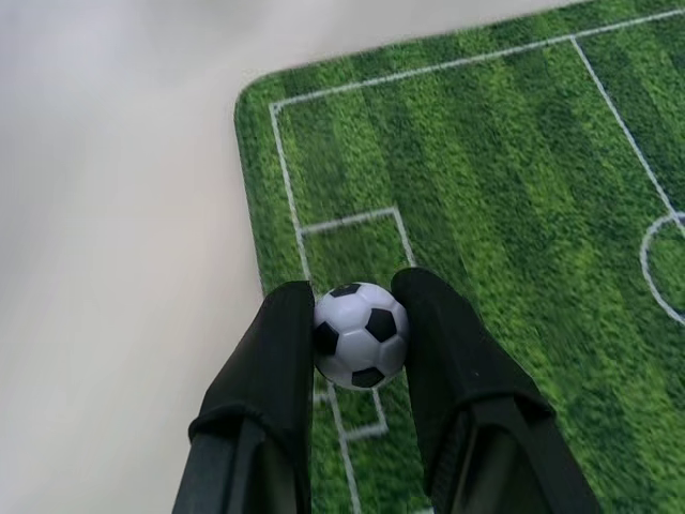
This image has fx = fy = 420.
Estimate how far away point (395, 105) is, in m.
0.141
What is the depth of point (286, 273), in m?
0.125
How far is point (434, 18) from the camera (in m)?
0.154
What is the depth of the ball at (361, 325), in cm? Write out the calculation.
True span ≈ 2.2 cm
Endpoints: (361, 283), (361, 390)
Span in pixels = 390 - 283 = 107 px
Depth = focal length · true span / span in pixels = 420 · 2.2 / 107 = 8.6 cm
